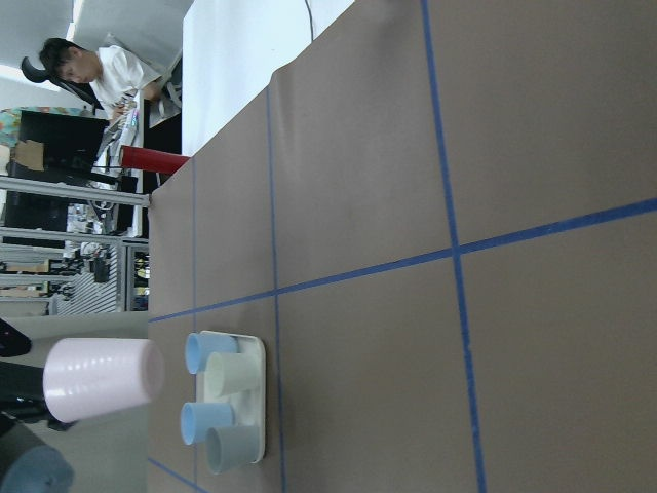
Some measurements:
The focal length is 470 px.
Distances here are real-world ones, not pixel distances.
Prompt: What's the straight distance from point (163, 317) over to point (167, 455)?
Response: 0.363 m

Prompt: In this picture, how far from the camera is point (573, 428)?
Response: 0.402 m

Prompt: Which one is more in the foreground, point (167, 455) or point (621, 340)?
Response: point (621, 340)

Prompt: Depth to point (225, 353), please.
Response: 0.819 m

